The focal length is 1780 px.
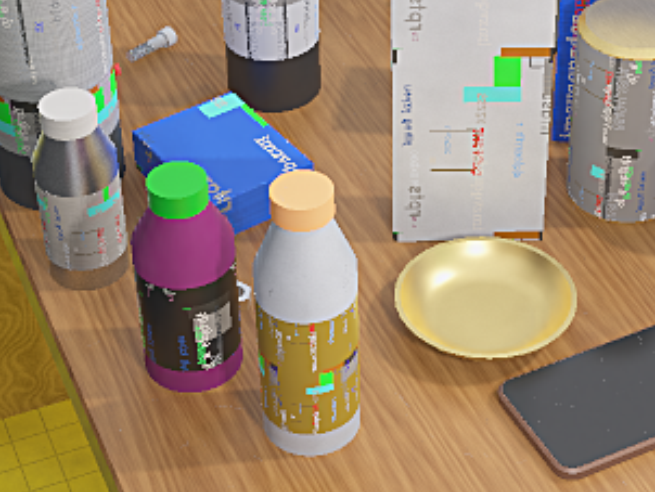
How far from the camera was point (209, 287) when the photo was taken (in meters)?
0.894

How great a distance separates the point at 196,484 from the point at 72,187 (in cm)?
17.7

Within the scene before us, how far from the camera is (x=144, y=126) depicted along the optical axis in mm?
1069

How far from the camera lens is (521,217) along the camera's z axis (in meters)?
1.011

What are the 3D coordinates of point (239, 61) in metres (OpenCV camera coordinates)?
(-0.055, -0.115, 1.110)

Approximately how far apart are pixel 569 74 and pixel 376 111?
0.132 m

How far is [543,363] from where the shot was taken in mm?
945

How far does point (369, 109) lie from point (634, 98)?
21.1 cm

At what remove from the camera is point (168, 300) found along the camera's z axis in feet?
2.938

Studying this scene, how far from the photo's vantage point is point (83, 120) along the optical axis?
0.938 meters

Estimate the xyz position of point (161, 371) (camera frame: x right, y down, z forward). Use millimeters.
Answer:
(-86, 65, 932)

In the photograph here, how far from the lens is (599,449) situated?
0.885 meters

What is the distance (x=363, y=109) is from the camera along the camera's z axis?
3.695ft

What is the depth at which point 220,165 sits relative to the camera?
103.8cm

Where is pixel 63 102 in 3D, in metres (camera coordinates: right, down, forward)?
(-0.140, -0.076, 0.946)
